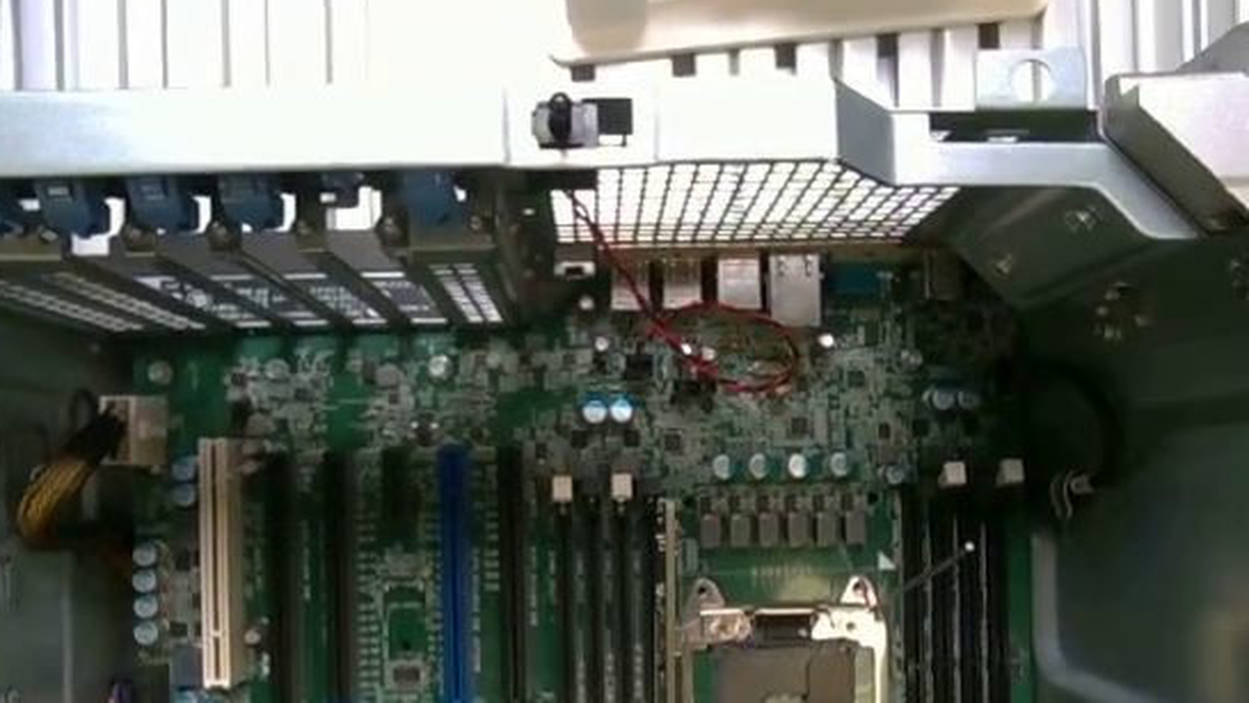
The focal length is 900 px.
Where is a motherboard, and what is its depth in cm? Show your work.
Location: (479, 580)
Opposite edges: (135, 653), (1026, 556)
Span in the image = √((1026 - 135)² + (653 - 556)²) = 896 px
Actual span ≈ 32.6 cm
Depth = focal length × actual span / span in the image = 900 × 32.6 / 896 = 32.7 cm
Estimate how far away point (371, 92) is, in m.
0.17
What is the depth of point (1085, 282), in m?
0.24
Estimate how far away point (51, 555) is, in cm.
28.7
